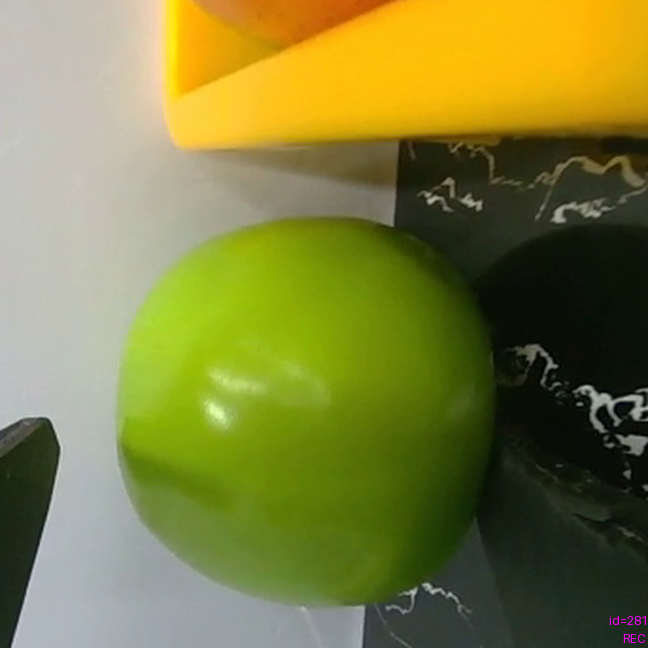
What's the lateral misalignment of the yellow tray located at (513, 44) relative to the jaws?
Right by 18 mm.
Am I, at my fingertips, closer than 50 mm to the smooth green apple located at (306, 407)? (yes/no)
Yes.
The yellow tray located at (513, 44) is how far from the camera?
Approximately 48 mm.
